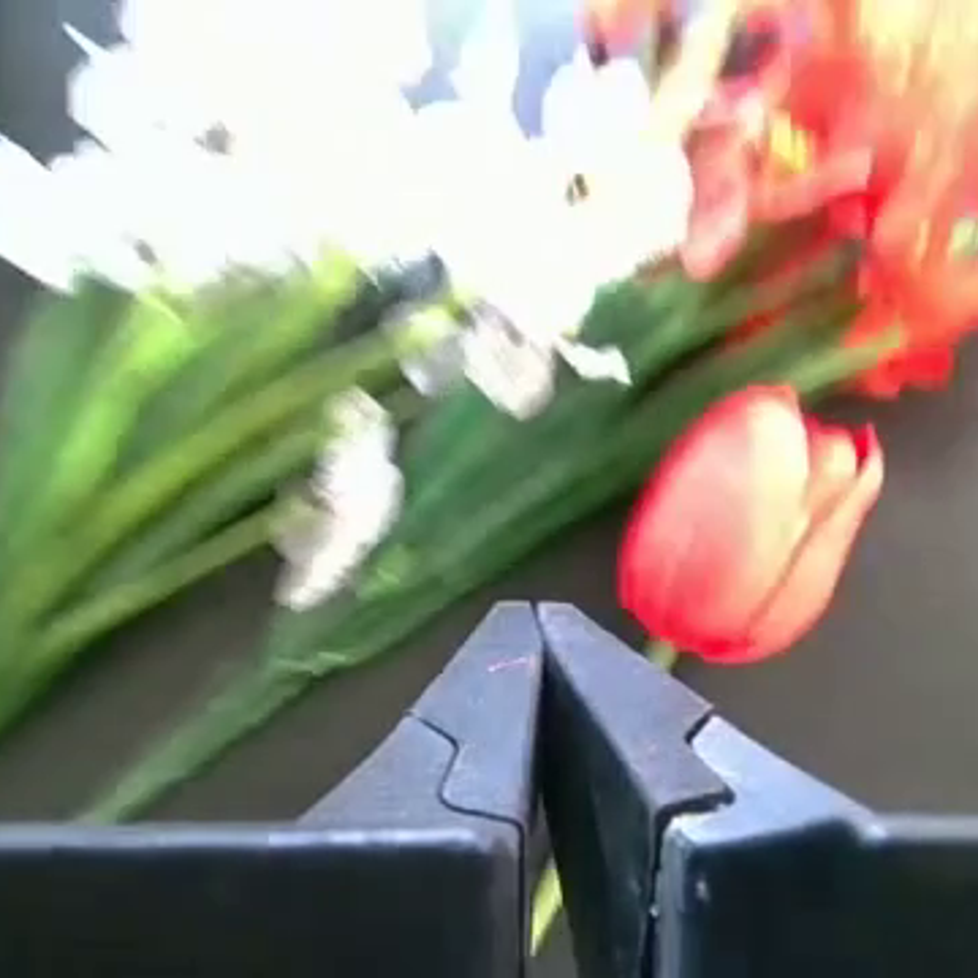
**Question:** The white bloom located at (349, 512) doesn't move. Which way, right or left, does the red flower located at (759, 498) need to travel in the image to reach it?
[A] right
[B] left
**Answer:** B

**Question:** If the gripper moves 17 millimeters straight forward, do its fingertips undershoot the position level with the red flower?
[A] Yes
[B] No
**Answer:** A

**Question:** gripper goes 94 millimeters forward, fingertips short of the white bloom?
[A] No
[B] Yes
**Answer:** A

